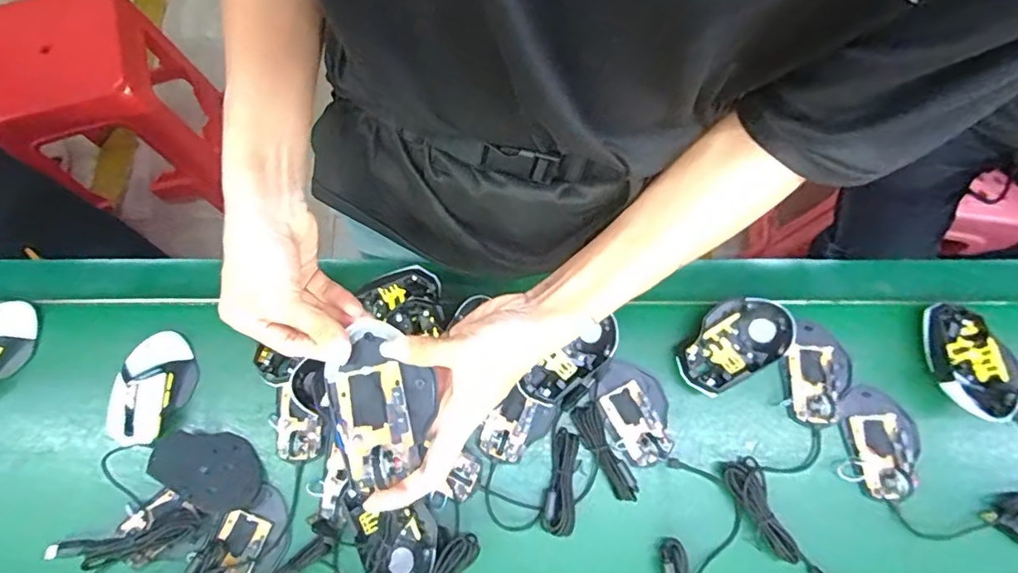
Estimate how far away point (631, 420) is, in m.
0.563
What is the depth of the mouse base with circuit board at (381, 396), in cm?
36.4
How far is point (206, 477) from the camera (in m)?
0.546
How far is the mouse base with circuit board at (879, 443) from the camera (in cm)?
55.2
